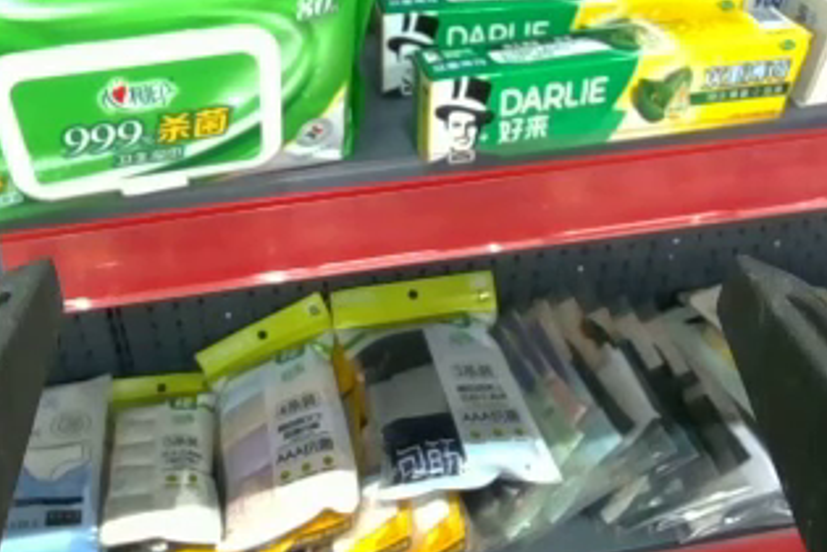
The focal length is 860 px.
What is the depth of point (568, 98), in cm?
40.4
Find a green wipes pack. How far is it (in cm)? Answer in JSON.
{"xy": [116, 64], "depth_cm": 34.4}
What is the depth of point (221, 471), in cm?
84.8
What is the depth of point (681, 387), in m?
1.093
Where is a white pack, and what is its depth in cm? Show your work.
Pixel: (161, 490)
Endpoints: (157, 377), (161, 540)
Size in the image = √((161 - 157)² + (540 - 377)²) = 163 px
Real size ≈ 16.7 cm
Depth = focal length · real size / size in the image = 860 · 16.7 / 163 = 88.1 cm
